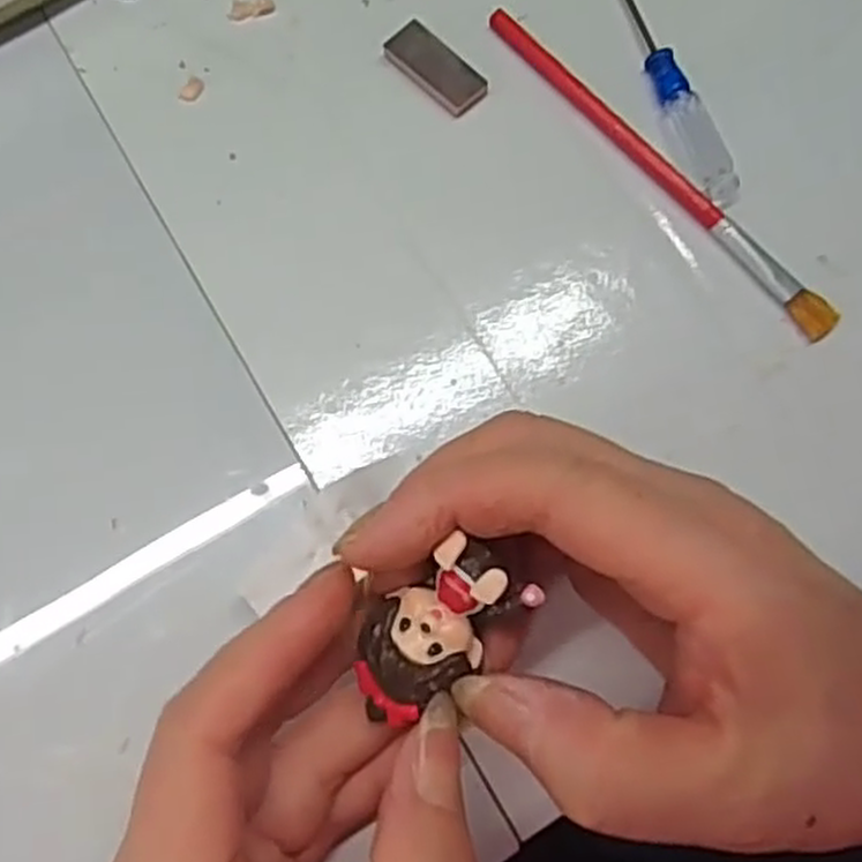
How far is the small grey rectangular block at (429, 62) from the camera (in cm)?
28.6
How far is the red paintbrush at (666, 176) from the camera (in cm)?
27.7
